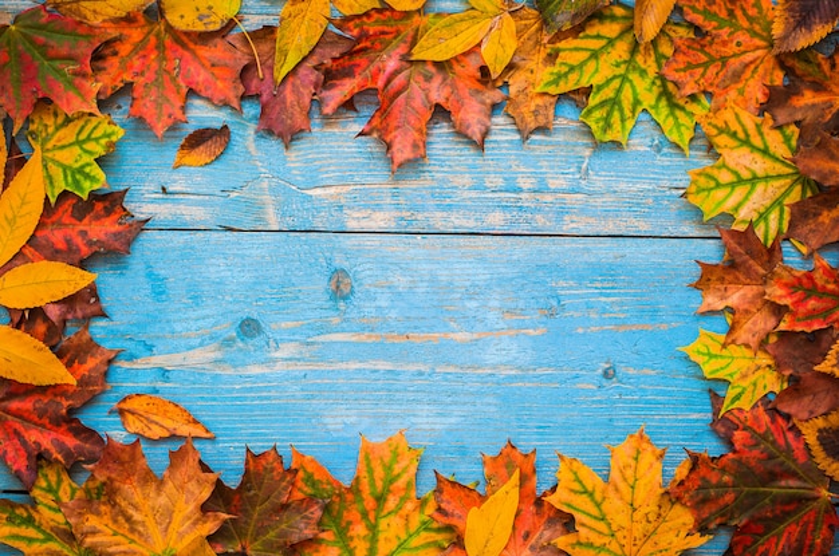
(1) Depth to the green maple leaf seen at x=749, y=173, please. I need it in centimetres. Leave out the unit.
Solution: 81.4
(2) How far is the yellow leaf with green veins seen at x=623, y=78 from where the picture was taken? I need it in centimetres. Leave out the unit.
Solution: 81.4
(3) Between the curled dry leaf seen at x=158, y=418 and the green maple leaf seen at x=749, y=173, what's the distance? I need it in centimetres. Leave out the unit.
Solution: 43.3
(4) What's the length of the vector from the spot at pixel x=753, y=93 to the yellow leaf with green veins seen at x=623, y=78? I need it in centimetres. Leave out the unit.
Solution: 8.8
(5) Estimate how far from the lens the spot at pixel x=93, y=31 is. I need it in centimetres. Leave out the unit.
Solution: 79.7
